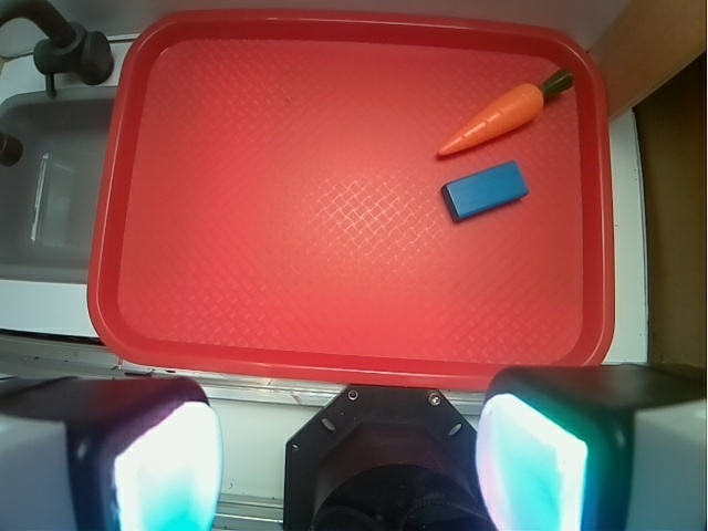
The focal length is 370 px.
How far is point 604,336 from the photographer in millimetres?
271

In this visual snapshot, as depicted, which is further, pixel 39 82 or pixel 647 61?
pixel 39 82

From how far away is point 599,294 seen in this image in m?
0.28

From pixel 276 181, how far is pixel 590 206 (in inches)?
10.18

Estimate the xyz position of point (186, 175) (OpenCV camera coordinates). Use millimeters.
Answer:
(-126, -80, 303)

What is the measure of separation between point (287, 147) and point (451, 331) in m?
0.20

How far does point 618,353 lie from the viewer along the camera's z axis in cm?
28.6

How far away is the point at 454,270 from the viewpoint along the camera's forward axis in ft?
0.95

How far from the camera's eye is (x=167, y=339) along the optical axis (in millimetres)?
290

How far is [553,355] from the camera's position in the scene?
11.13 inches

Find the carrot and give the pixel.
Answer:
(496, 117)

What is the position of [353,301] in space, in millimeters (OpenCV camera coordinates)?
(14, 24, 290)

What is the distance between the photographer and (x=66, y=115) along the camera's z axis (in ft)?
1.03

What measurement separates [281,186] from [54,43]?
232 millimetres

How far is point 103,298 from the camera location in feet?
0.93

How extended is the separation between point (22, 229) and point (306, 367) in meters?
0.28
